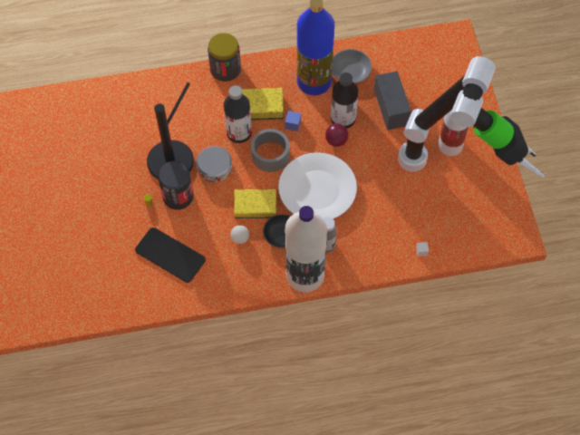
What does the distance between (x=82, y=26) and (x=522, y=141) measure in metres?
1.992

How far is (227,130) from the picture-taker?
2600mm

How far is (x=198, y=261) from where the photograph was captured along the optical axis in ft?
8.092

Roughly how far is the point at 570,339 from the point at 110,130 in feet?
5.032

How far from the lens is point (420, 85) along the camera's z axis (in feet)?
8.835

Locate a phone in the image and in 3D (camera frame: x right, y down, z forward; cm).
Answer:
(170,255), at (-27.4, 8.7, 247.4)

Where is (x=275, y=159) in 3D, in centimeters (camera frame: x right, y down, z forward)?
(-3.5, -13.8, 254.3)

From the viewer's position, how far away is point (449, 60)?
2.727 metres

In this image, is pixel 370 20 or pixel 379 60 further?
pixel 370 20

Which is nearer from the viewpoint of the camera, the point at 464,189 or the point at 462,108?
the point at 462,108

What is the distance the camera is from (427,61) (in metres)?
2.726

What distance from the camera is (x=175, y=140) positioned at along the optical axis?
260.7cm

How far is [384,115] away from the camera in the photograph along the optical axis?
8.607 feet

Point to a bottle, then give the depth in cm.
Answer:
[314, 49], 250.8 cm

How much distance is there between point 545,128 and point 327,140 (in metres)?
1.252

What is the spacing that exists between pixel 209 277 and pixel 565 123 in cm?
163.9

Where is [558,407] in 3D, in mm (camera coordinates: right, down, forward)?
(785, 555, 3142)

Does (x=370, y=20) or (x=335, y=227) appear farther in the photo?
(x=370, y=20)

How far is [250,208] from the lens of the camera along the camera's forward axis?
2.506 meters
